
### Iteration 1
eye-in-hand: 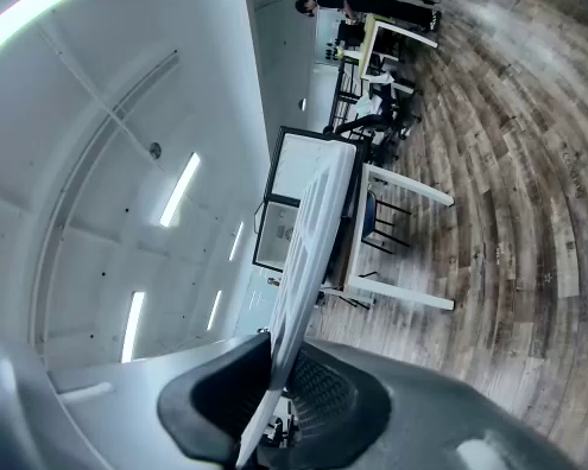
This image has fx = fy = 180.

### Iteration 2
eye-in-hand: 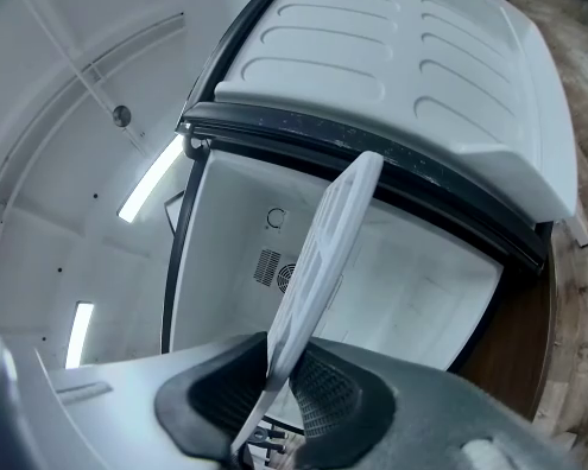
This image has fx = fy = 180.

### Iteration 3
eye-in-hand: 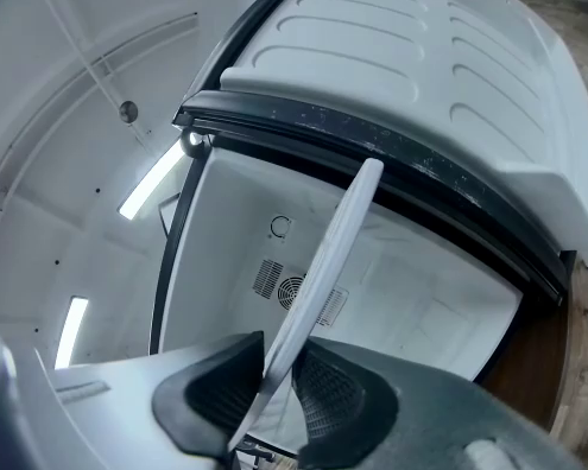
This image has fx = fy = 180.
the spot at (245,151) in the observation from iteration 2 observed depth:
20 cm
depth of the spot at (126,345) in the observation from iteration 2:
227 cm
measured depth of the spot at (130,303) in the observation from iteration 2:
228 cm
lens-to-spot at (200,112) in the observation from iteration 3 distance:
13 cm
